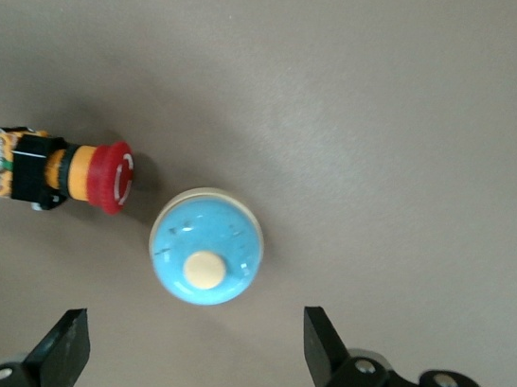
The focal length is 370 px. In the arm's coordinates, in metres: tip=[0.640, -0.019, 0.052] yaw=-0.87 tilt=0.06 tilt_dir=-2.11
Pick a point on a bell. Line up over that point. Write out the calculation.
Bell: pixel (206, 258)
Spot straight below the gripper: (197, 289)
Offset right in the picture ≈ 0.006 m
Offset up in the picture ≈ 0.018 m
Picture right, in the arm's axes = (cos(yaw), sin(yaw)) = (cos(-0.87), sin(-0.87)) = (0.645, -0.764)
Picture up, in the arm's axes = (-sin(yaw), cos(yaw)) = (0.764, 0.645)
Move = offset right × picture right + offset up × picture up = 0.006 × (0.645, -0.764) + 0.018 × (0.764, 0.645) = (0.018, 0.007) m
Target = tip + move = (0.640, -0.019) + (0.018, 0.007) = (0.658, -0.012) m
Distance to move = √(0.018² + 0.007²) = 0.019 m
Already lined up (within 0.02 m)? 0.019 < 0.02, so yes
